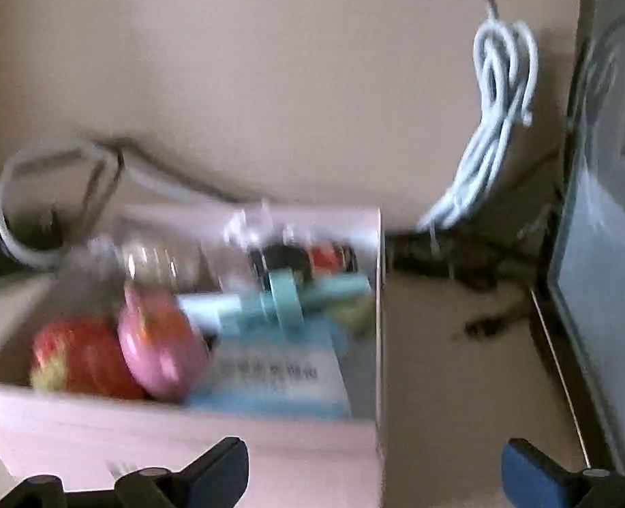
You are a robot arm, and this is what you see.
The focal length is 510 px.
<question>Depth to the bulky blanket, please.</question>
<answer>Not found.</answer>
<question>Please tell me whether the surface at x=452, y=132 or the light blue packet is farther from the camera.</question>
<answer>The surface at x=452, y=132.</answer>
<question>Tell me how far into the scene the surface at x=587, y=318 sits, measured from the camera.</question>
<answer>About 251 millimeters.</answer>
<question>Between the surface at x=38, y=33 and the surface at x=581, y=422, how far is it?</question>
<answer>About 506 millimeters.</answer>
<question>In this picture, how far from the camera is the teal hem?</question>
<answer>Not in this picture.</answer>
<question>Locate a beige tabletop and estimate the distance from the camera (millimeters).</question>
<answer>x=263, y=70, 379 millimeters</answer>
